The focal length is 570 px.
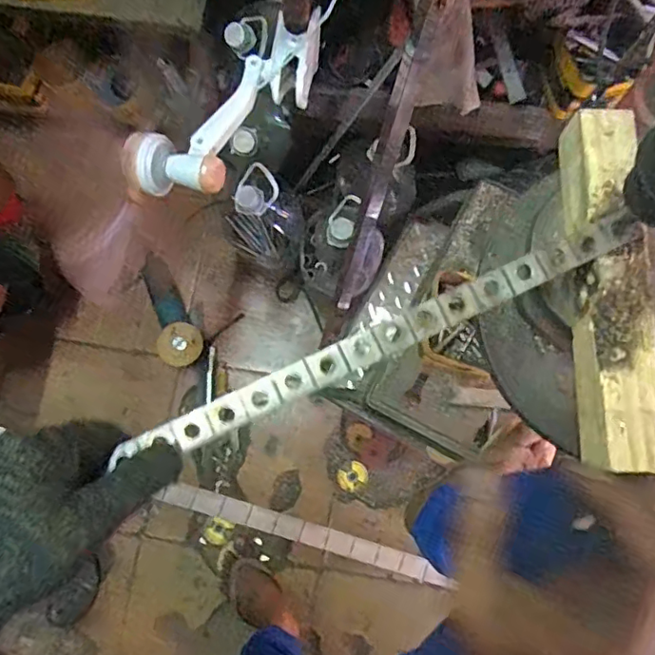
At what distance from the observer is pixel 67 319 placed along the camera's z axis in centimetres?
125.0

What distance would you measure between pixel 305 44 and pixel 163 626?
1.177 m

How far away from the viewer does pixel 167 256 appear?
1276 millimetres

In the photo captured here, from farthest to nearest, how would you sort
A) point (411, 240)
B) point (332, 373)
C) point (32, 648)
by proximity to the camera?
point (32, 648)
point (411, 240)
point (332, 373)

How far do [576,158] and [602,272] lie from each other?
8.0 cm

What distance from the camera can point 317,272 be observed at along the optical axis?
3.650 feet

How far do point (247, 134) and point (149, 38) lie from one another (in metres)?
0.282

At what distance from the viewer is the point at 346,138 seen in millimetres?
969

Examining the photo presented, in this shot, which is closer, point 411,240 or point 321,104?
point 321,104

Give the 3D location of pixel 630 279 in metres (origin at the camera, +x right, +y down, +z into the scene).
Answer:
(0.186, -0.030, 0.346)

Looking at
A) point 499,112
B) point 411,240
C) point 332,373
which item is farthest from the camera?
point 411,240

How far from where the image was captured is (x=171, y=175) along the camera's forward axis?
2.496 feet

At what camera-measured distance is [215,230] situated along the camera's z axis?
1.295 metres

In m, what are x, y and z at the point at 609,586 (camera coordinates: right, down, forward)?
(0.097, 0.089, 0.194)

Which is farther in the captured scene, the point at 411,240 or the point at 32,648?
the point at 32,648

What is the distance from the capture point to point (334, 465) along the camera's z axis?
1272 millimetres

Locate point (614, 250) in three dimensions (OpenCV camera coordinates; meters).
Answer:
(0.177, -0.048, 0.348)

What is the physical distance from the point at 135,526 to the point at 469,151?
1005 mm

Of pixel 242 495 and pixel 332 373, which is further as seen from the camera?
pixel 242 495

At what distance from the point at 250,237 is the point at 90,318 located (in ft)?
1.368

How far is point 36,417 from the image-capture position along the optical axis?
1278mm

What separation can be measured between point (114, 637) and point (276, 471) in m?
0.487

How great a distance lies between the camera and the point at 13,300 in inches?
44.89
